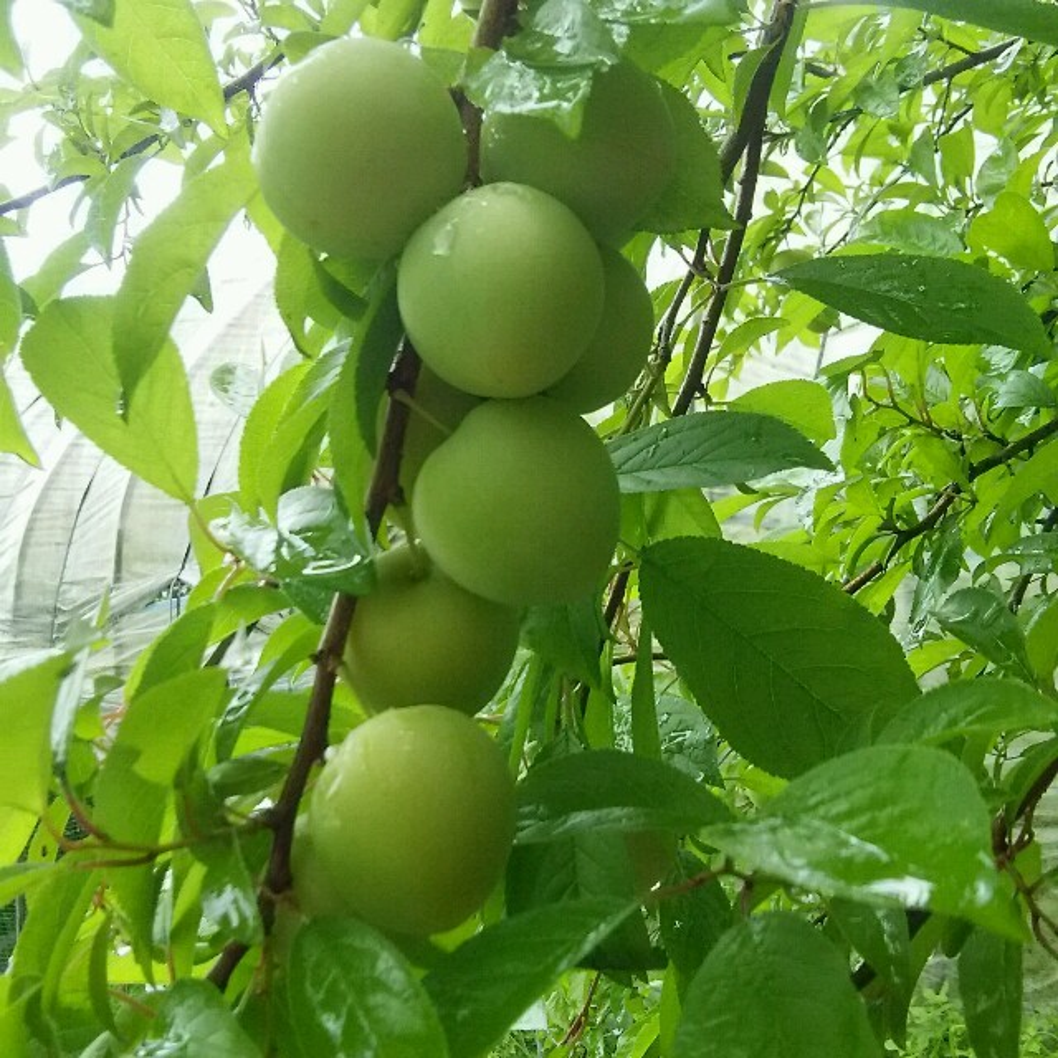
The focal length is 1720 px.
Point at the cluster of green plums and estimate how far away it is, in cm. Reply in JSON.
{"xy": [473, 435], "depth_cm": 35.3}
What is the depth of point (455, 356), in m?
0.344
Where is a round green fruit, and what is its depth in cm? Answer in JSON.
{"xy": [412, 820], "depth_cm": 34.1}
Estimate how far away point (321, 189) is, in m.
0.352
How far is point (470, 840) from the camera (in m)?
0.344
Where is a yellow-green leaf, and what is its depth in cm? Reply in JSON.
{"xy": [174, 263], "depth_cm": 37.4}
